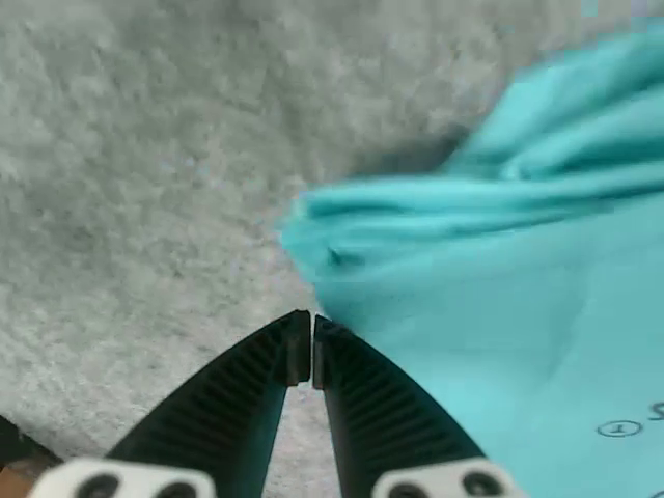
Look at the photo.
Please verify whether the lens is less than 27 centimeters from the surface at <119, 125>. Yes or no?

Yes

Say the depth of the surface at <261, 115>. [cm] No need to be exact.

Approx. 11 centimeters

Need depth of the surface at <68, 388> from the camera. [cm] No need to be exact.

Approx. 20 centimeters

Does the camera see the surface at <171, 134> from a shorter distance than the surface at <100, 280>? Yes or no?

Yes

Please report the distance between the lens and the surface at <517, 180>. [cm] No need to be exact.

Approx. 11 centimeters

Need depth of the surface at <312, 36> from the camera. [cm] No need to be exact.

Approx. 10 centimeters

